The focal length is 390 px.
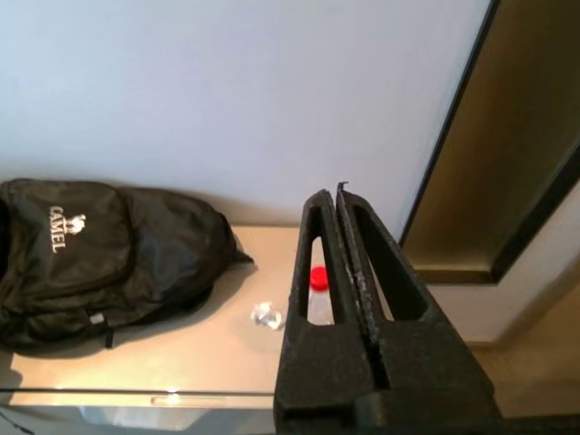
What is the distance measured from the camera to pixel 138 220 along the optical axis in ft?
2.300

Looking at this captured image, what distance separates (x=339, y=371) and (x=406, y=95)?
1.955 feet

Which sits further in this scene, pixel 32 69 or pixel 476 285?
pixel 476 285

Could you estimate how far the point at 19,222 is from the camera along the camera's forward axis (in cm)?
67.7

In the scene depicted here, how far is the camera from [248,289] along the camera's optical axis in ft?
2.383

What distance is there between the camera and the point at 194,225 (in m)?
0.691

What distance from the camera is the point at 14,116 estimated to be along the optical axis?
2.074ft

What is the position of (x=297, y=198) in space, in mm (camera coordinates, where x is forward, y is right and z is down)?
(782, 15, -38)

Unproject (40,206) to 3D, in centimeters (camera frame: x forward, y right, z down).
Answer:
(65.3, -42.9, -1.8)

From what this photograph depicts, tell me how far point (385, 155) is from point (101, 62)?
48.0 cm

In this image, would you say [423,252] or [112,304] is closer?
[112,304]

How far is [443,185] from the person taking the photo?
30.34 inches

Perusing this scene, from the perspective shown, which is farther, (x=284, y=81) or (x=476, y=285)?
(x=476, y=285)

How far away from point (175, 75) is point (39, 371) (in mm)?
521

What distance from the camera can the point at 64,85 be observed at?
58.9 cm

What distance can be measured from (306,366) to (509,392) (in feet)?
5.385

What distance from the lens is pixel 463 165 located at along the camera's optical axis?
72.7 centimetres

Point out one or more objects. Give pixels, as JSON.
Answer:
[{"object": "bottle", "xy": [319, 290]}]
